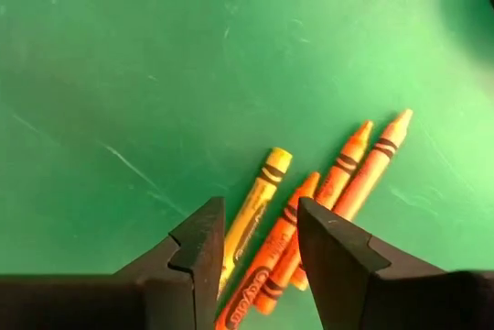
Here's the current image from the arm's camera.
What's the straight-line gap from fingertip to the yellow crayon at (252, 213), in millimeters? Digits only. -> 14
